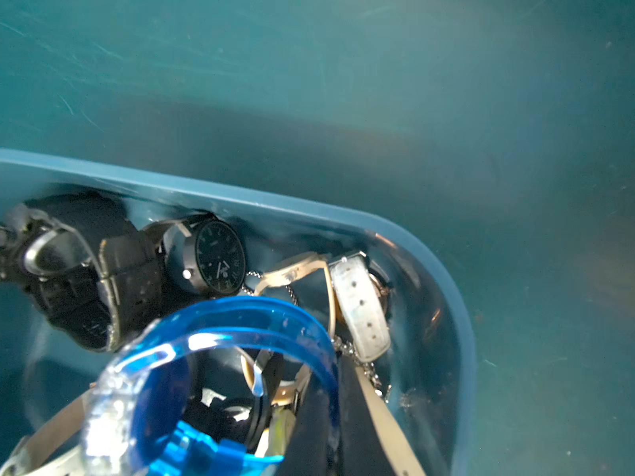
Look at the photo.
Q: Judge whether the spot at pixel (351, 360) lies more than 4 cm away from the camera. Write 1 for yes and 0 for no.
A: 1
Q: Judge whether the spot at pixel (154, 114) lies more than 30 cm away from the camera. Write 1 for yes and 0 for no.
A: 0
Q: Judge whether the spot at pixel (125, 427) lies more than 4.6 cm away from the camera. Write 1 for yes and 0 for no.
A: 1
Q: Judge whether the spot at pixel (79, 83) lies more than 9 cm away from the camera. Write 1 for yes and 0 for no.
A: 1
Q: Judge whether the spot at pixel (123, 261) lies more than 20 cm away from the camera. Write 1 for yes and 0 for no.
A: 0
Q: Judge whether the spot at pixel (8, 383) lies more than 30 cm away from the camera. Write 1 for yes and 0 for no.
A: 0
